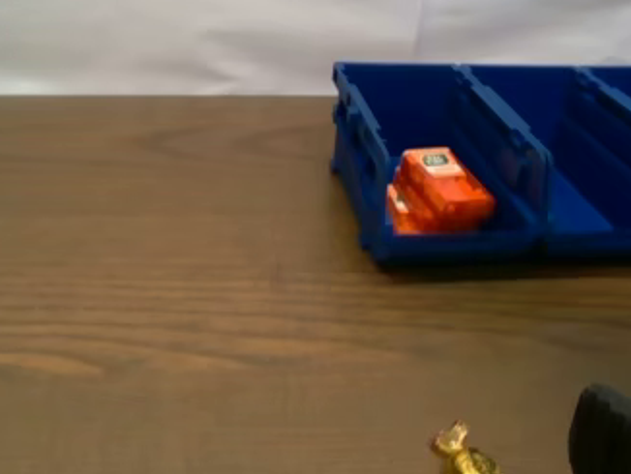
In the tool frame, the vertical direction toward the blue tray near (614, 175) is down.
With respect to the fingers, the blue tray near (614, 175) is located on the right.
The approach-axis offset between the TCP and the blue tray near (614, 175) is 0.34 m.
